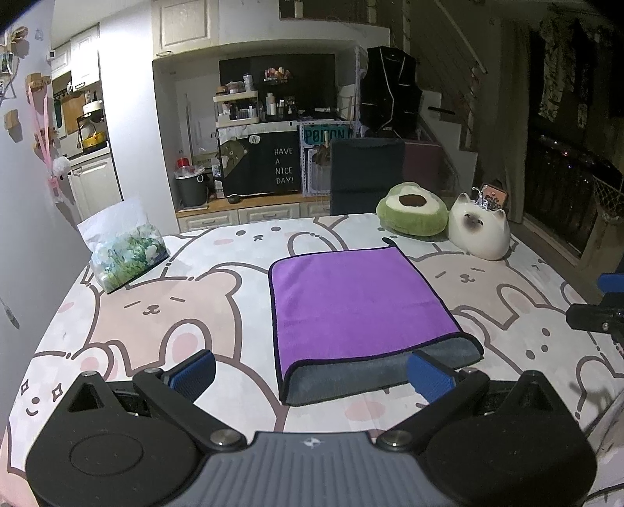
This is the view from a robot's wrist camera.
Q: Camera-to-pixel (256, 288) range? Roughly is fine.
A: 53 cm.
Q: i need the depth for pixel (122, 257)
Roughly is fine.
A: 53 cm.
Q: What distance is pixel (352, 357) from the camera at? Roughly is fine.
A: 40 cm.
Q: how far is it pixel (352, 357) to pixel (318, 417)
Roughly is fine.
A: 10 cm.
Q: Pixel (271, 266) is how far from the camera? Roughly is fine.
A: 58 cm.
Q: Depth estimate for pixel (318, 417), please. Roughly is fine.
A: 33 cm.
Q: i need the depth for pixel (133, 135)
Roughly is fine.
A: 164 cm.
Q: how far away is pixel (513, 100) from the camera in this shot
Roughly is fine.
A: 198 cm.
